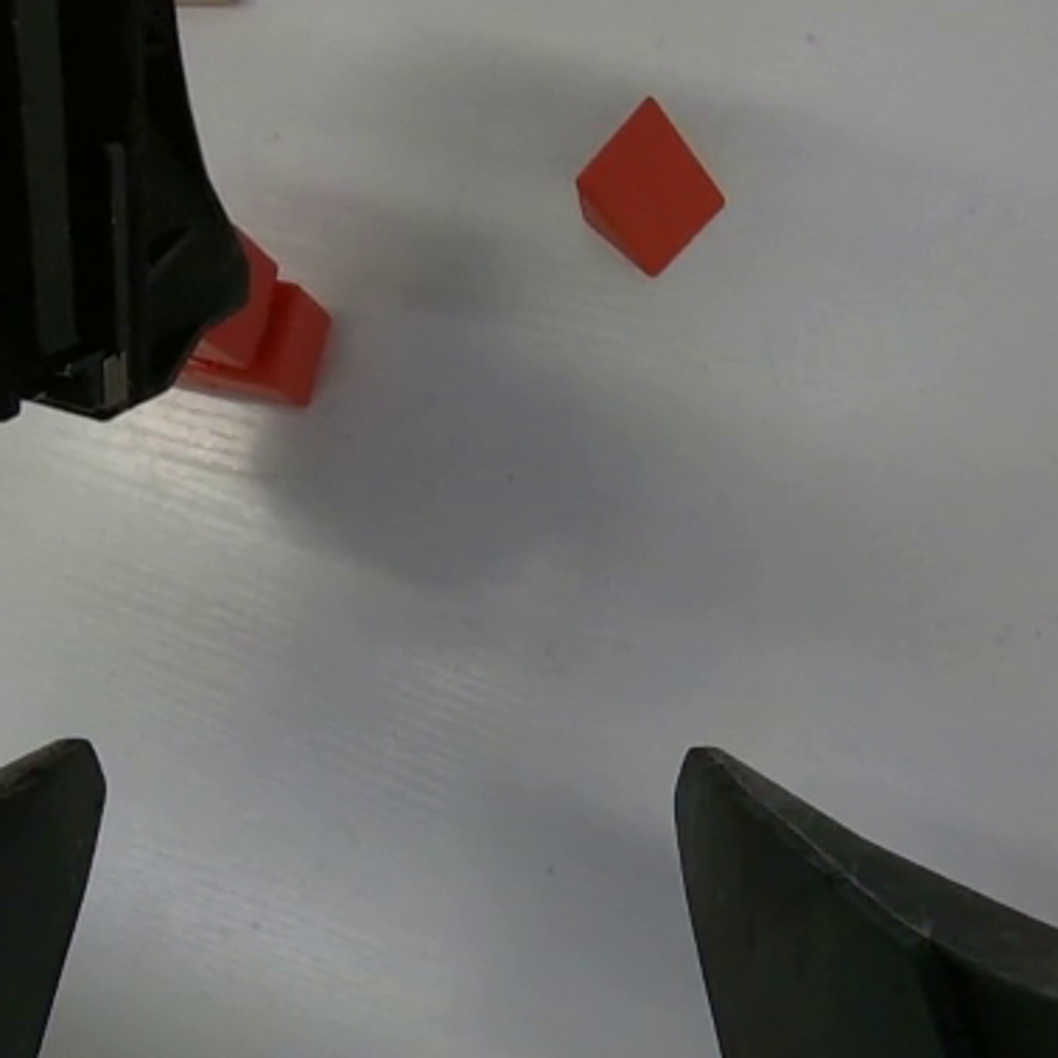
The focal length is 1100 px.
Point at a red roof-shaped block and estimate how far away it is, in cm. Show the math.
Position in the image: (236, 342)
Opposite edges: (223, 363), (263, 252)
Size in the image = √((263 - 223)² + (363 - 252)²) = 118 px
Actual size ≈ 3.0 cm
Depth = focal length · actual size / size in the image = 1100 · 3.0 / 118 = 28.0 cm
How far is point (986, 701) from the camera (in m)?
0.29
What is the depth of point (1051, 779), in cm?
28.7
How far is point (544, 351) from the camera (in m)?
0.32
